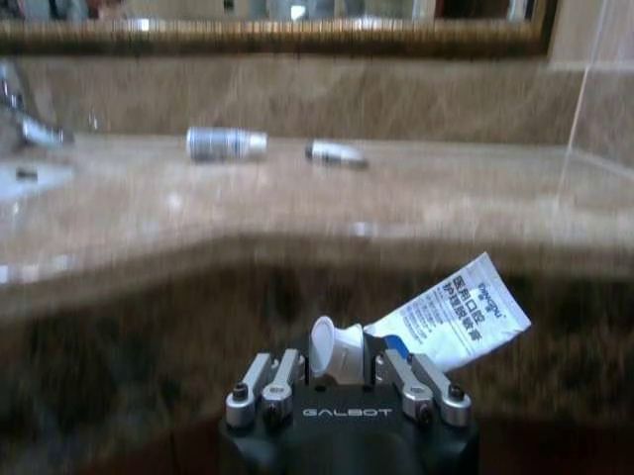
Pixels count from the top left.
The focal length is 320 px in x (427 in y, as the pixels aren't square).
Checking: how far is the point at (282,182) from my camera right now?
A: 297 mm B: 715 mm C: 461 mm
C
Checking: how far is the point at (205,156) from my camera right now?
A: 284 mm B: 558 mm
B
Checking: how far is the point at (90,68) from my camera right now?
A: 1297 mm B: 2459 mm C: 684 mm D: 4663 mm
C
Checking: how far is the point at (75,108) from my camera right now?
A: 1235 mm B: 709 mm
B
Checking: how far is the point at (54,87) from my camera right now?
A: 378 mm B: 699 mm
B
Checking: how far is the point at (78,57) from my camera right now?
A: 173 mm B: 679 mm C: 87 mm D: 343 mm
B
